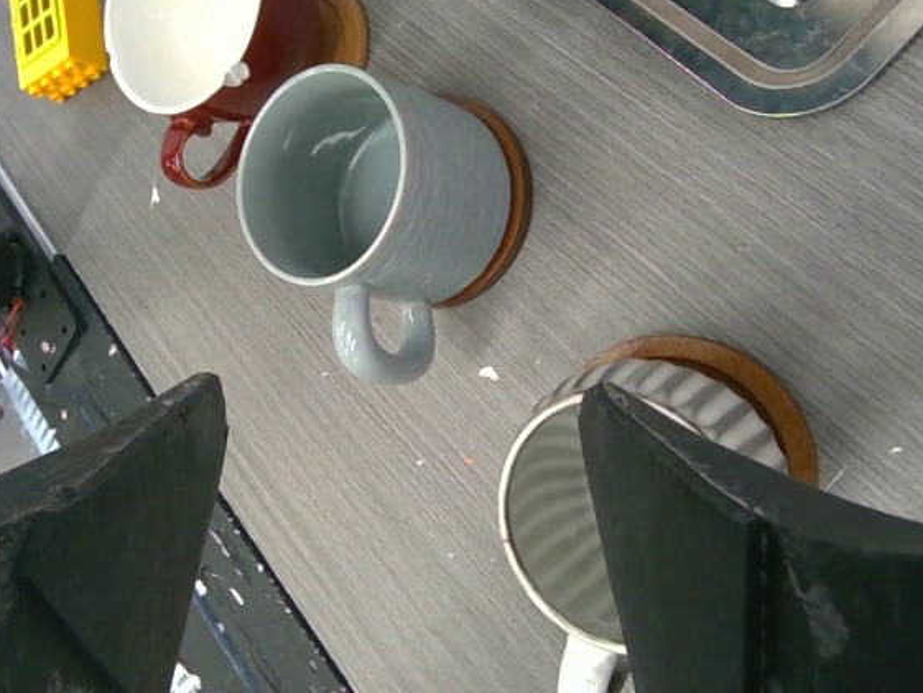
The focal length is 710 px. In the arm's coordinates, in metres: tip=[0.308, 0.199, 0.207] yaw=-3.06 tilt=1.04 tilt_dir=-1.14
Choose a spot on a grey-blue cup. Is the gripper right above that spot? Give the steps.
Grey-blue cup: at (374, 183)
Spot straight below the gripper: (631, 372)
Gap right in the picture ≈ -0.133 m
Gap up in the picture ≈ 0.101 m
Picture right, in the arm's axes = (cos(yaw), sin(yaw)) = (cos(-3.06), sin(-3.06)) = (-0.997, -0.082)
Picture up, in the arm's axes = (-sin(yaw), cos(yaw)) = (0.082, -0.997)
Move = gap right × picture right + gap up × picture up = -0.133 × (-0.997, -0.082) + 0.101 × (0.082, -0.997) = (0.141, -0.090) m
Goal = tip + move = (0.308, 0.199) + (0.141, -0.090) = (0.449, 0.109) m
Length of the move = √(0.141² + (-0.090)²) = 0.167 m
Lined up (within 0.02 m)? 0.167 ≥ 0.02, so no
